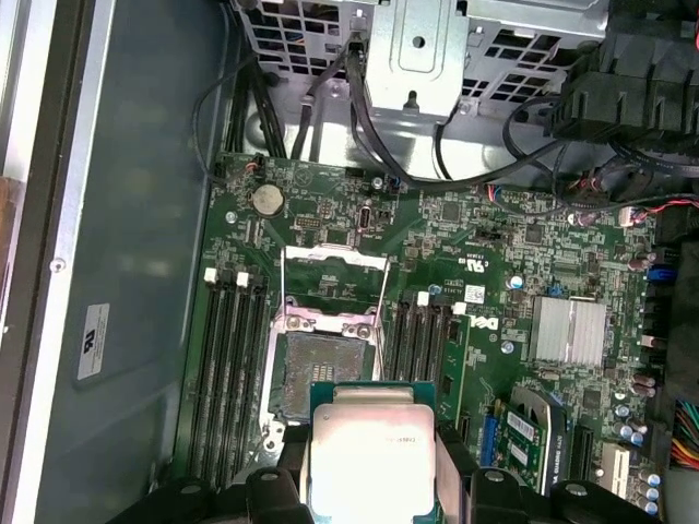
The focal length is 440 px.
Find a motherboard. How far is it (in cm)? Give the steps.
Pixel: (460, 294)
Endpoints: (192, 316), (640, 366)
Span in pixels = √((640 - 192)² + (366 - 316)²) = 451 px
Physical span ≈ 30.3 cm
Distance from the camera = focal length × physical span / span in pixels = 440 × 30.3 / 451 = 29.6 cm
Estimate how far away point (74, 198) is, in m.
0.14
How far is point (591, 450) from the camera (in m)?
0.28
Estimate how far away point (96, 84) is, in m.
0.14
